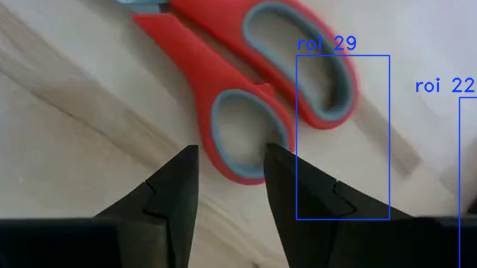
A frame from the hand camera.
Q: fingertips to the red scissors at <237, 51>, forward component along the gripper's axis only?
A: ~0.035 meters
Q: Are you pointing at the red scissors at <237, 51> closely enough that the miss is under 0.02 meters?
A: Nope
